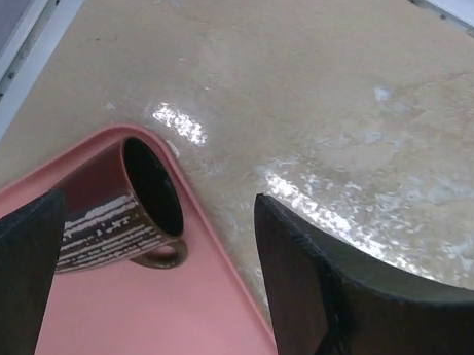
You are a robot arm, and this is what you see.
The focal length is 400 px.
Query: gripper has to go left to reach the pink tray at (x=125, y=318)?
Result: Yes
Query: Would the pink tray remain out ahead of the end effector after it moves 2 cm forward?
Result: No
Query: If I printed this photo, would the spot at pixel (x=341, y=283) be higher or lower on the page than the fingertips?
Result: Lower
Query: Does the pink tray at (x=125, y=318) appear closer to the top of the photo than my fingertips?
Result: No
